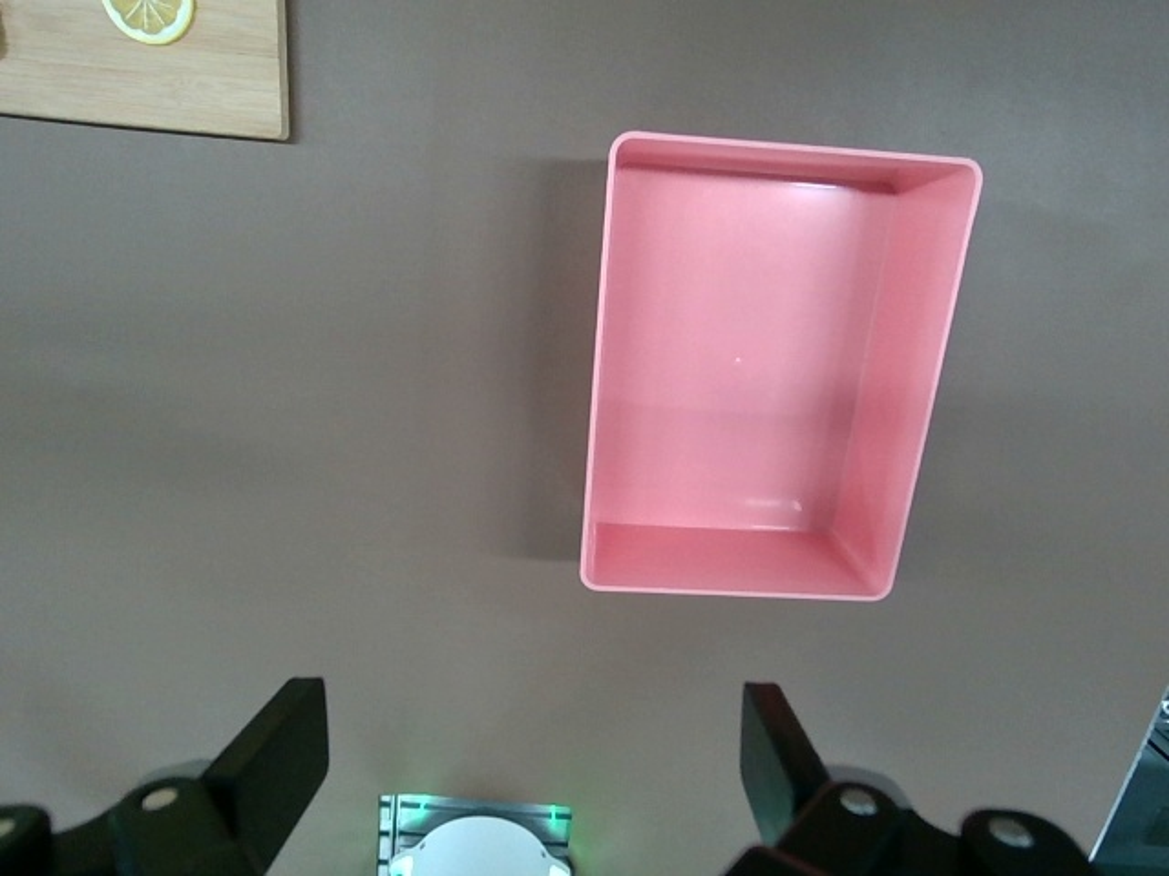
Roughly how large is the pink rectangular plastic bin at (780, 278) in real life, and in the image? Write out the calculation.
True size ≈ 32.2 cm
Edges: (763, 595), (796, 147)
Size in pixels = √((796 − 763)² + (595 − 147)²) = 449 px
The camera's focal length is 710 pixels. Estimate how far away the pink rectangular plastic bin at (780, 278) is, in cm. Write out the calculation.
Distance = focal length × true size / size in pixels = 710 × 32.2 / 449 = 50.9 cm
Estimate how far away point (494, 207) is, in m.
0.54
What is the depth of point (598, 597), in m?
0.65
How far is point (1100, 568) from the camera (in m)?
0.65
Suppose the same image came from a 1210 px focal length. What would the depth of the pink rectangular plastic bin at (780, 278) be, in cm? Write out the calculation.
Distance = focal length × true size / size in pixels = 1210 × 32.2 / 449 = 86.8 cm
